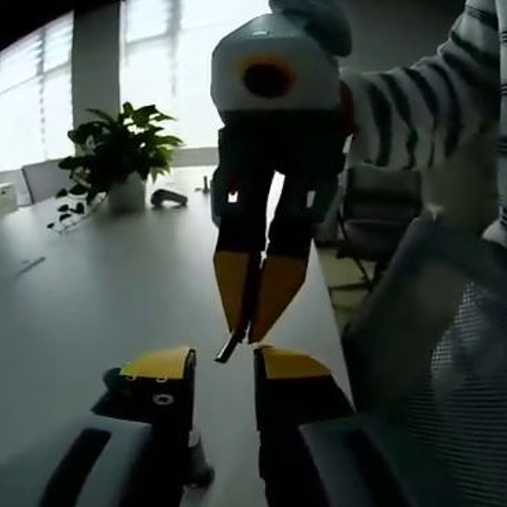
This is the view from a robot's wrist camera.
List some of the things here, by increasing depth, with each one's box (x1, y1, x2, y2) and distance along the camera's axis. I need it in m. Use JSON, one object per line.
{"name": "green potted plant", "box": [56, 102, 183, 221], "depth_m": 0.857}
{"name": "black office chair", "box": [330, 166, 422, 291], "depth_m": 1.516}
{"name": "gray mesh chair", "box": [22, 161, 70, 205], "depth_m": 1.526}

